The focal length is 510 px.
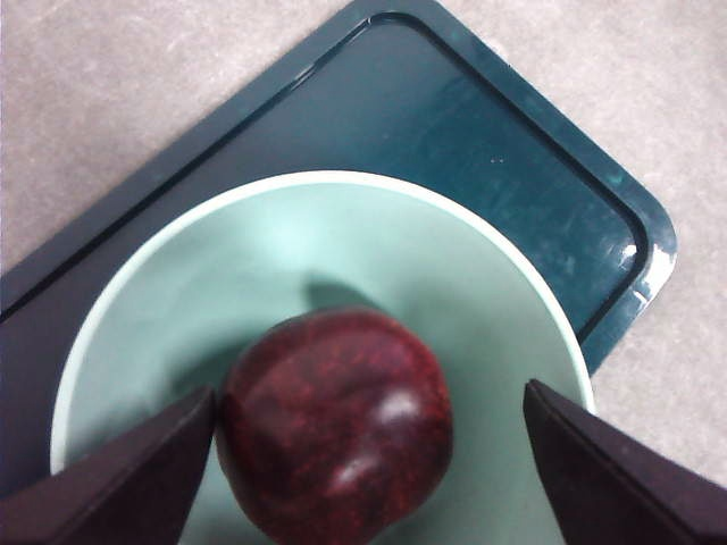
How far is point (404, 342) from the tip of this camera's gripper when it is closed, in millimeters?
15

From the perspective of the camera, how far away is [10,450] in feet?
0.509

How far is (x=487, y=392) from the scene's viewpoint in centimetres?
15.2

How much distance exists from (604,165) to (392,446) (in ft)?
0.484

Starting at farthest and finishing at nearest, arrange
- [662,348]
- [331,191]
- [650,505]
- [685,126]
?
[685,126] → [662,348] → [331,191] → [650,505]

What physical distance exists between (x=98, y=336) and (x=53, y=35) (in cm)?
14.6

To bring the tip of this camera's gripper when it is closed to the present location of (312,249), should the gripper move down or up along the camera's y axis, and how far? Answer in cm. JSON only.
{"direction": "up", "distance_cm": 3.7}

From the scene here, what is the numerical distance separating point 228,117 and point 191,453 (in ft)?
0.416

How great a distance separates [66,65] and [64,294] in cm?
8.9

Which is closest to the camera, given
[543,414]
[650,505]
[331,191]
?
[650,505]

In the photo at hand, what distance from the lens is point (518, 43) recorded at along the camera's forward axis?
222 mm

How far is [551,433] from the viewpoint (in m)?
0.105

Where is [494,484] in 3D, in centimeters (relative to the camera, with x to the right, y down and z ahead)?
(3.4, 5.8, 14.3)

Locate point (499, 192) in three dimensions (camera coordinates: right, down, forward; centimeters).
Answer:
(4.9, -3.1, 19.9)

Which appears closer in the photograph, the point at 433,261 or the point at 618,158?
the point at 433,261

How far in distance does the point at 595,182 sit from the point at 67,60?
0.676ft

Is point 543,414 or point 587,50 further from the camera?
point 587,50

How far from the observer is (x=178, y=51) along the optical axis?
200 mm

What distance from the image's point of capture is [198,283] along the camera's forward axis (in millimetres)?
137

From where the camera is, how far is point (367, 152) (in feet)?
0.644

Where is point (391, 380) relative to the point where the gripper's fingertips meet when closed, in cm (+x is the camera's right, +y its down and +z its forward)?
(0.3, -0.5, -0.4)

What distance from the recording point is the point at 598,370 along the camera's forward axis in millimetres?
190

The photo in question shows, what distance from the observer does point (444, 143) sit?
7.93 inches

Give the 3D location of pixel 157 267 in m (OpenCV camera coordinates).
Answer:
(-0.051, -0.001, 0.122)

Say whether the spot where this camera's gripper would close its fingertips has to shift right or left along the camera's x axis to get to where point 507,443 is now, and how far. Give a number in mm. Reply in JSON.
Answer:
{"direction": "right", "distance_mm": 37}

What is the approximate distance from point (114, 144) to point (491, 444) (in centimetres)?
16.4

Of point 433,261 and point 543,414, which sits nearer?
point 543,414
